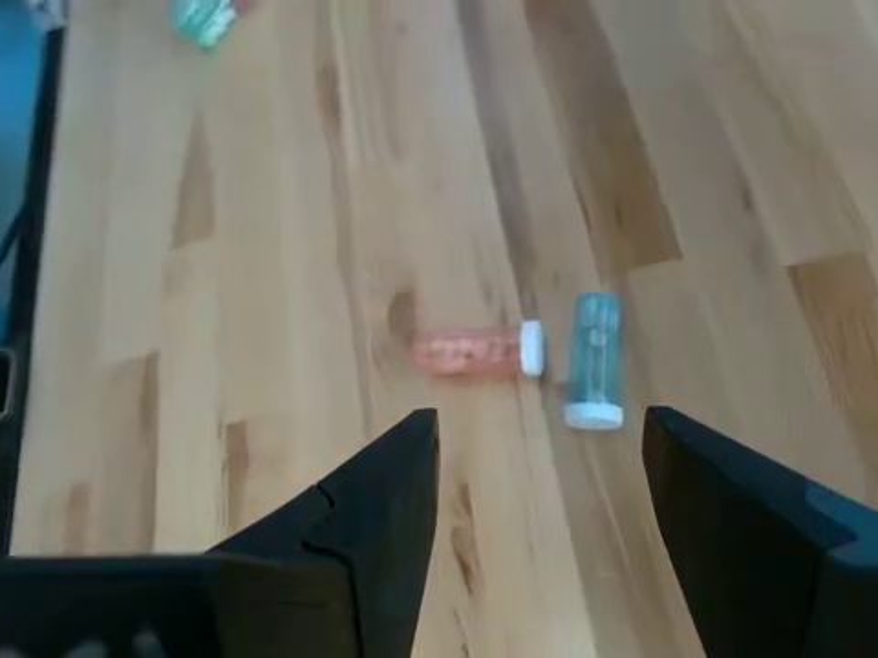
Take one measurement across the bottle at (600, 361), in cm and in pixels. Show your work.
Physical size ≈ 2.6 cm
Edges: (569, 361), (622, 361)
Size in the image = 622 − 569 = 53 px
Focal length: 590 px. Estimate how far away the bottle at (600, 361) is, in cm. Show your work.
Depth = focal length × physical size ÷ size in the image = 590 × 2.6 ÷ 53 = 28.9 cm
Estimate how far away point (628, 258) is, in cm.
31.1
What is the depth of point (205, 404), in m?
0.337
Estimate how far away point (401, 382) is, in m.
0.315
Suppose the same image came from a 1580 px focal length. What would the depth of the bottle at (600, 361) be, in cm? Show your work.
Depth = focal length × physical size ÷ size in the image = 1580 × 2.6 ÷ 53 = 77.5 cm
